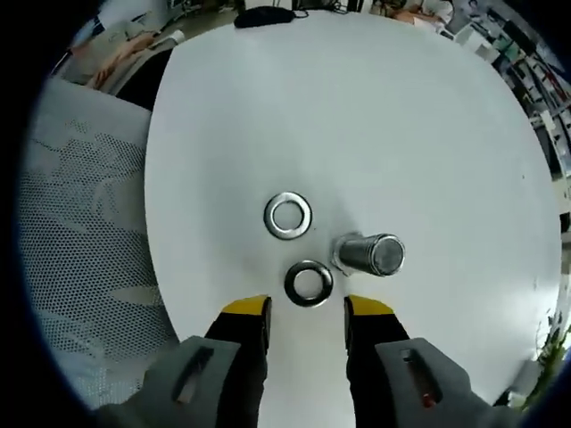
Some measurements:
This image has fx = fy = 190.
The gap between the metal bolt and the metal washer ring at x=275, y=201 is 0.023 m.
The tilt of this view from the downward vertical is 10°.
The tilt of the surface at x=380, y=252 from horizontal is 11°.
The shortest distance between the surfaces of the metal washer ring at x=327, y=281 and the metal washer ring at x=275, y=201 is 0.017 m.
